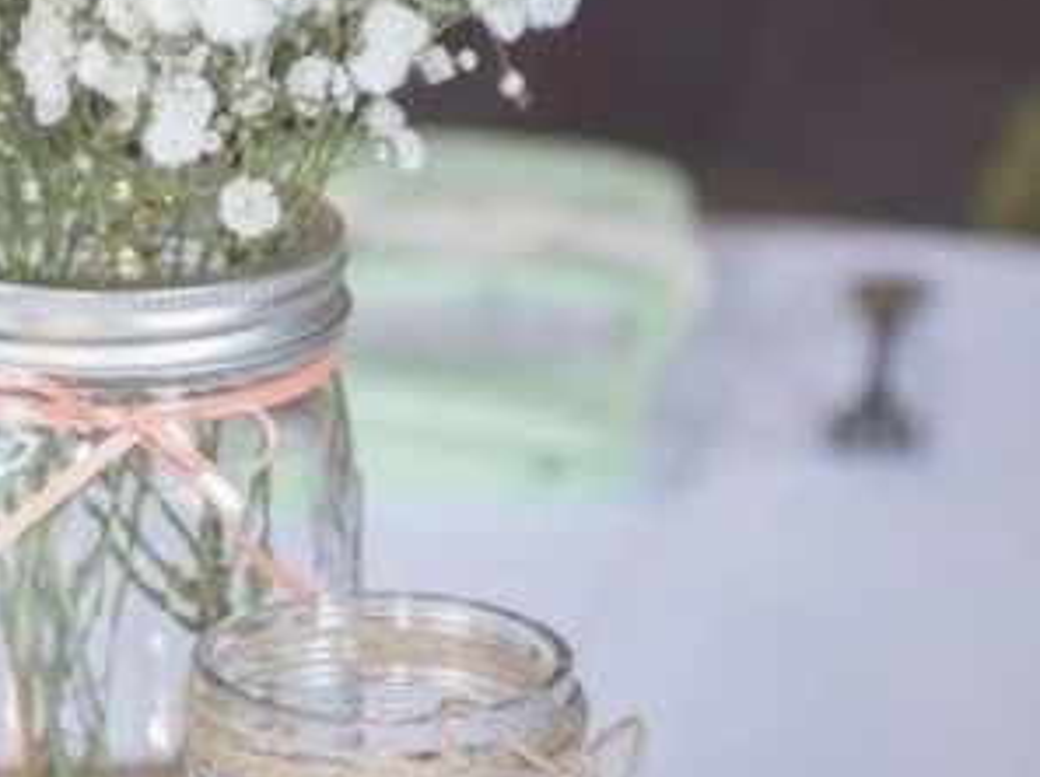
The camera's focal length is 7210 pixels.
- Could you estimate how far the twine wrapped around jar at pixel (397, 740) is from the camera? Answer in meters. Round it.
- About 1.3 m.
- Has the point at (467, 708) got more than 0.8 m of space between it and the camera?
- Yes.
- Could you check which is nearer to the camera, the point at (968, 708) or the point at (127, 523)?
- The point at (127, 523).
- how far away is the twine wrapped around jar at pixel (397, 740) from the glass mason jar at pixel (78, 645)
Answer in meters. Round it.
- About 0.1 m.
- Judging from the image, how far is the point at (467, 708) from the point at (968, 708)? Answer in meters. Round it.
- About 0.4 m.
